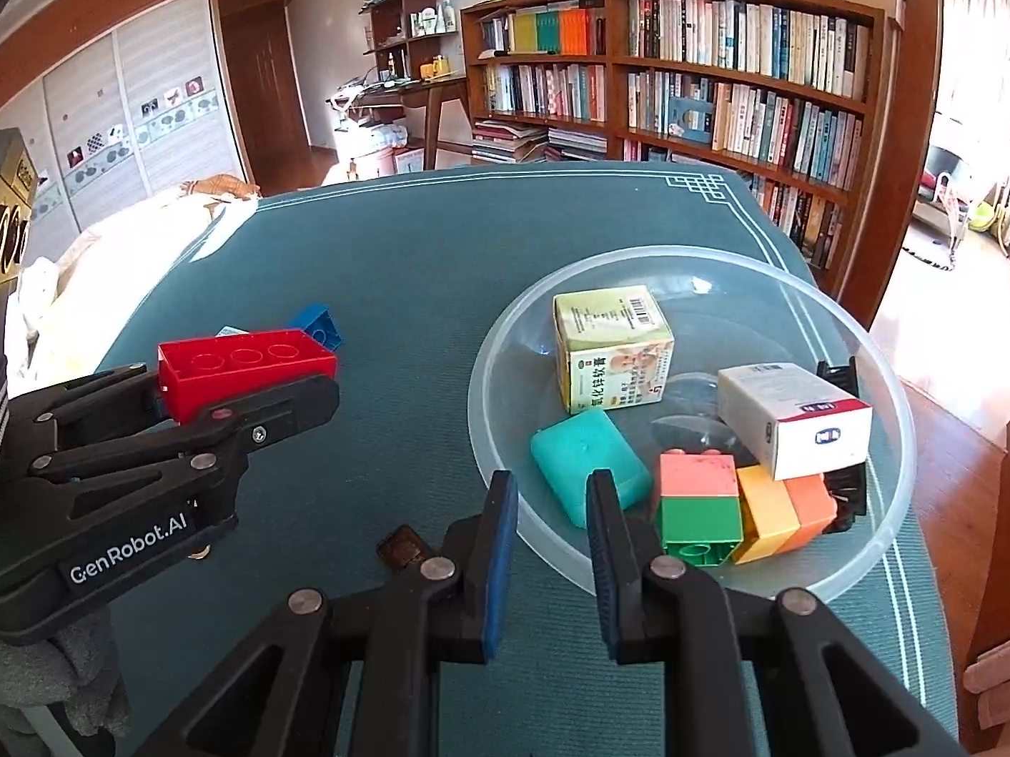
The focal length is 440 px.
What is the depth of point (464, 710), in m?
0.132
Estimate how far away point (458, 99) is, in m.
1.798
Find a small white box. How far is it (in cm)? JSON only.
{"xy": [801, 427], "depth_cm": 14.0}
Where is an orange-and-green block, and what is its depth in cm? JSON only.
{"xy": [698, 510], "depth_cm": 15.1}
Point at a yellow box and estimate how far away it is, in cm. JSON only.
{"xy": [615, 337], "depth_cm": 19.7}
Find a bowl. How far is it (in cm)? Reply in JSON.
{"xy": [734, 311], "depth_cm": 26.3}
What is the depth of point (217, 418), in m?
0.095
